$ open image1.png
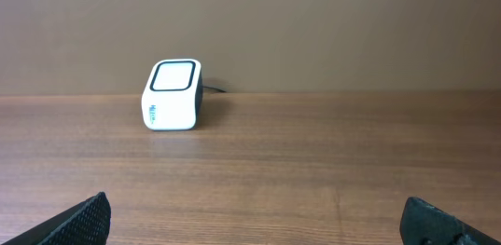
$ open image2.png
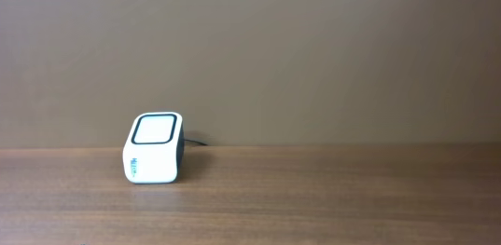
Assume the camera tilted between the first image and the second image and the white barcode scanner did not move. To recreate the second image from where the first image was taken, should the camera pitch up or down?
up
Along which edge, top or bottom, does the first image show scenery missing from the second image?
bottom
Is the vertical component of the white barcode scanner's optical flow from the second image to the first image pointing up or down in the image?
up
